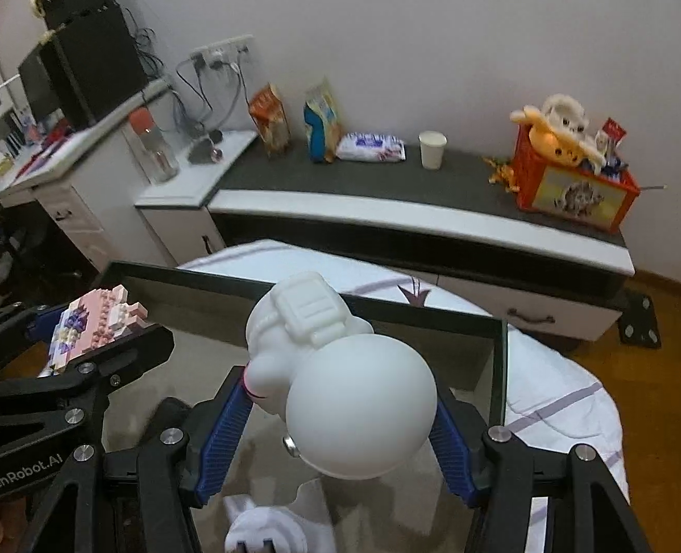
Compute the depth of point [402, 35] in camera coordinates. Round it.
66 cm.
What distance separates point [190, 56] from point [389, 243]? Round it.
91 cm.
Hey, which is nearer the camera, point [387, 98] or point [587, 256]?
Point [587, 256].
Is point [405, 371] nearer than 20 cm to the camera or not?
Yep.
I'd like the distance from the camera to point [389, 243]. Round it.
77 cm.
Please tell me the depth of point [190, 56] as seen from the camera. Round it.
80 cm.
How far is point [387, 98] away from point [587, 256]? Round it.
69 cm.
